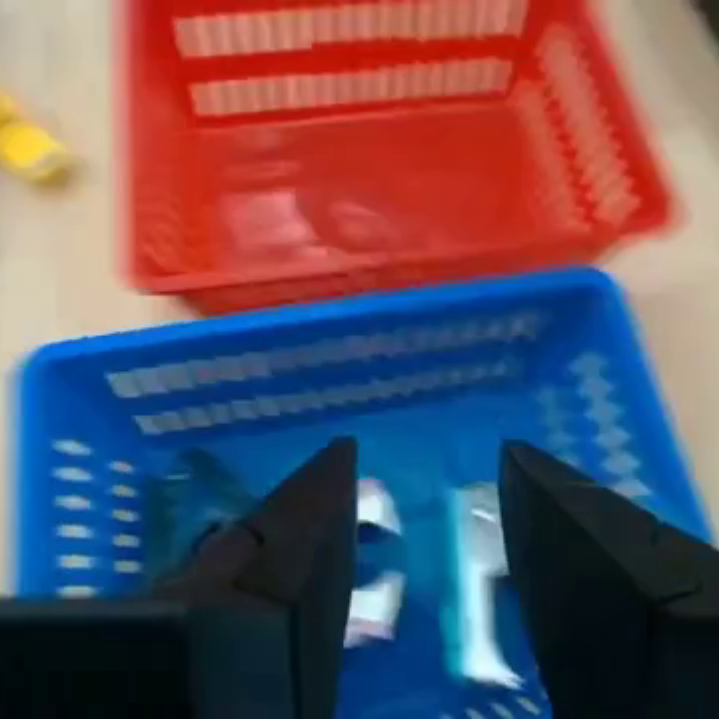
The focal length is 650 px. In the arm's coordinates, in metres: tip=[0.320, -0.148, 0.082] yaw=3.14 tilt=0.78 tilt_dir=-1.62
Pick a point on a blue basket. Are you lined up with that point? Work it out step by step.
Blue basket: pixel (444, 370)
Where the gripper would land if lowered straight down: (395, 538)
Error right in the image ≈ 0.016 m
Error up in the image ≈ 0.049 m
Image right, in the arm's axes = (cos(yaw), sin(yaw)) = (cos(3.14), sin(3.14)) = (-1.000, 0.002)
Image up, in the arm's axes = (-sin(yaw), cos(yaw)) = (-0.002, -1.000)
Move = error right · image right + error up · image up = 0.016 · (-1.000, 0.002) + 0.049 · (-0.002, -1.000) = (-0.016, -0.049) m
New position = tip + move = (0.320, -0.148) + (-0.016, -0.049) = (0.304, -0.197) m
Length of the move = √((-0.016)² + (-0.049)²) = 0.052 m
Lined up (within 0.02 m)? 0.052 ≥ 0.02, so no
